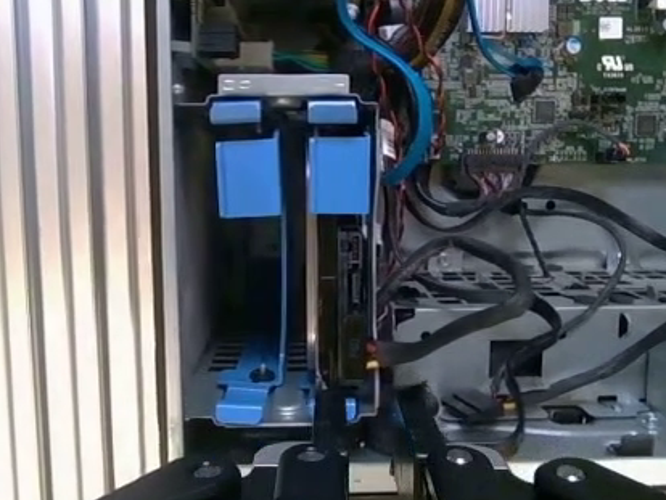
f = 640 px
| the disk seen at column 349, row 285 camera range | 22.8cm |
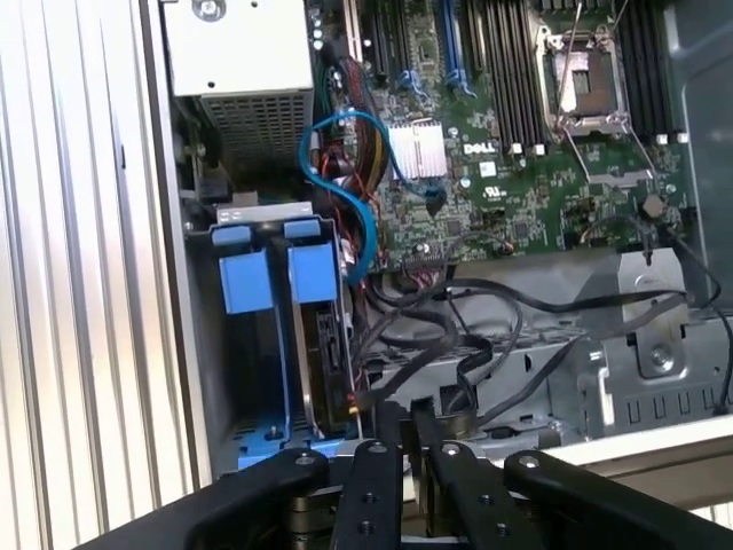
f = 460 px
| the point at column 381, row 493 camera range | 8.8cm |
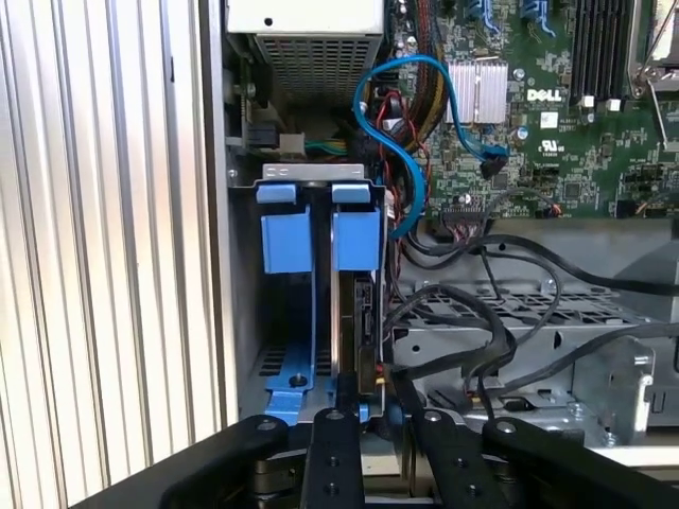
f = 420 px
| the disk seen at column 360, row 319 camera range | 20.0cm |
